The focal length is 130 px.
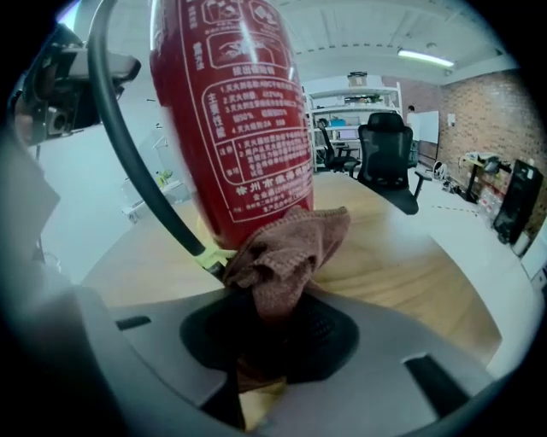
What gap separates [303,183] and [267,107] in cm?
5.8

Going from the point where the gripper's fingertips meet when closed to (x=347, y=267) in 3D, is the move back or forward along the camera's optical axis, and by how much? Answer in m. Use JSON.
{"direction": "forward", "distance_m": 0.035}

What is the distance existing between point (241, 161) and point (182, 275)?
21.2 cm

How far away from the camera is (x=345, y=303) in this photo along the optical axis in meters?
0.061

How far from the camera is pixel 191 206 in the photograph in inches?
17.90

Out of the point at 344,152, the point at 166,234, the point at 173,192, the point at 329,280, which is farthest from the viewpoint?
the point at 344,152

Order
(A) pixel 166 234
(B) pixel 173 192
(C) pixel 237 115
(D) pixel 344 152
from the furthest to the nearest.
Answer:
(D) pixel 344 152, (B) pixel 173 192, (A) pixel 166 234, (C) pixel 237 115

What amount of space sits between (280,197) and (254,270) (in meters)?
0.050

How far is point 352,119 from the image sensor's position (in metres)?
2.275

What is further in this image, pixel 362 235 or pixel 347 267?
pixel 362 235

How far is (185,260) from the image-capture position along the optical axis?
0.206 metres

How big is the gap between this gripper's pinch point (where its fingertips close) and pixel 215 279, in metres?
0.098

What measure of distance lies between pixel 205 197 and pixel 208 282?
132mm

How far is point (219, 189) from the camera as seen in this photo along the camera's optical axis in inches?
3.32

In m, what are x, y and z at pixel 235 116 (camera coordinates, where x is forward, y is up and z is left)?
(0.064, 0.059, 0.022)

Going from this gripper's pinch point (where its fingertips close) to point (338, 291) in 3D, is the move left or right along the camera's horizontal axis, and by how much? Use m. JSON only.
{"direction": "right", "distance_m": 0.079}

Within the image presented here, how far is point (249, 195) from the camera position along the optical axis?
0.088 m

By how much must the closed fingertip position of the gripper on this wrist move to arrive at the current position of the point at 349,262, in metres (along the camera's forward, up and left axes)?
(0.040, -0.006, -0.106)

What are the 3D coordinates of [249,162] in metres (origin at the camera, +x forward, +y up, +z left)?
(0.068, 0.030, 0.013)

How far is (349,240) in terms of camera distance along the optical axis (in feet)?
0.584

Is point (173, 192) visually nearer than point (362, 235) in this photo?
No

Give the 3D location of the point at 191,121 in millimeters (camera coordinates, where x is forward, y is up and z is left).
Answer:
(62, 59, 49)

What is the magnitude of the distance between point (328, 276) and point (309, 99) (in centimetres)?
339.3

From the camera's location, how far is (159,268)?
19.8 centimetres

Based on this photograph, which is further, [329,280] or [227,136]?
[329,280]

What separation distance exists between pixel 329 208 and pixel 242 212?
0.222 m

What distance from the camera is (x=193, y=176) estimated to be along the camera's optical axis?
86 mm
